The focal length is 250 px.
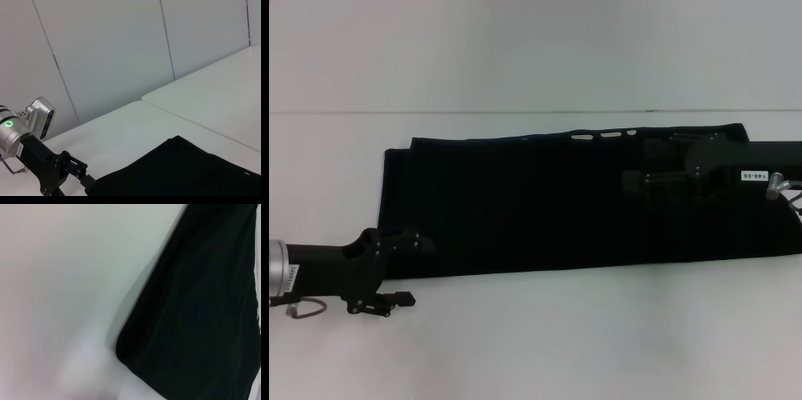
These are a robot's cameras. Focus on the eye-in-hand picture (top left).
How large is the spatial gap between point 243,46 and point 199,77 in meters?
0.314

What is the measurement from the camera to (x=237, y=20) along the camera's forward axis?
101.9cm

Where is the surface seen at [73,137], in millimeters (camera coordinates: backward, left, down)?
(-734, 177, 115)

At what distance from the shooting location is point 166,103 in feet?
2.565

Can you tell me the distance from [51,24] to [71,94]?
22.4cm

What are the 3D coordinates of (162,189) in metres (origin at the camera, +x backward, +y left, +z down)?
(-0.439, -0.053, 0.160)

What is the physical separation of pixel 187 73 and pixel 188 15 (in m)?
0.217

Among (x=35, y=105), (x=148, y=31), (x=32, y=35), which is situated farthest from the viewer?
(x=148, y=31)

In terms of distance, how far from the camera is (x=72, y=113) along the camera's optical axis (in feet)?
2.772

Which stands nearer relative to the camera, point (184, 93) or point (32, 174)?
point (32, 174)

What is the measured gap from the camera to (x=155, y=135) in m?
0.620

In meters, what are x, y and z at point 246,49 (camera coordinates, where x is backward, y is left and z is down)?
(-1.069, -0.487, -0.210)

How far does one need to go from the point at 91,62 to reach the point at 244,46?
68.1 centimetres

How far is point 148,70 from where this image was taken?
91.9 cm

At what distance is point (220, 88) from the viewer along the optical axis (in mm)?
776

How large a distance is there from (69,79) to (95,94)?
10.1 centimetres

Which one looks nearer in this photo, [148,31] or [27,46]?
[27,46]

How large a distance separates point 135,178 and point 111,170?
0.073 meters

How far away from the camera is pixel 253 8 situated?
99.3 centimetres

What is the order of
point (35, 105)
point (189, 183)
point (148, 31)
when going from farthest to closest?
point (148, 31) > point (35, 105) > point (189, 183)

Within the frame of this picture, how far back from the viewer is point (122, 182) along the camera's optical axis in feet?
1.582

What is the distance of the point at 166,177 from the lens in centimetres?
46.3

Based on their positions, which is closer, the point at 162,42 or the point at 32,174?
the point at 32,174
